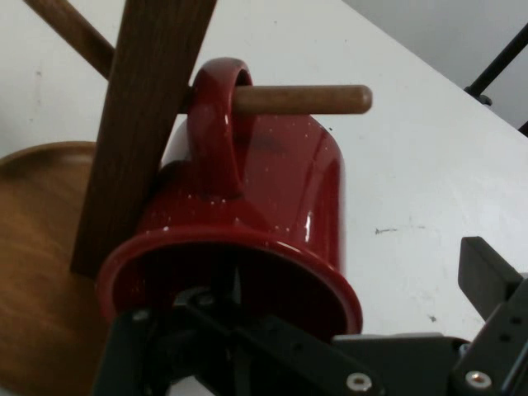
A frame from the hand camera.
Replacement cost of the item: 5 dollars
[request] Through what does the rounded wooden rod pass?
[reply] The handle of the red mug
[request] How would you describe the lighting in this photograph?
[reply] Somewhat dim and muted
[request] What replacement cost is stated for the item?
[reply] The stated replacement cost is 5 dollars.
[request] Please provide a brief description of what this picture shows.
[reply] A red mug hangs by its handle on a peg of a wooden stand above a white surface, with black gripper parts at the bottom of the view.
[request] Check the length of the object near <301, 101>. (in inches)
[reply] about 1.8 inches
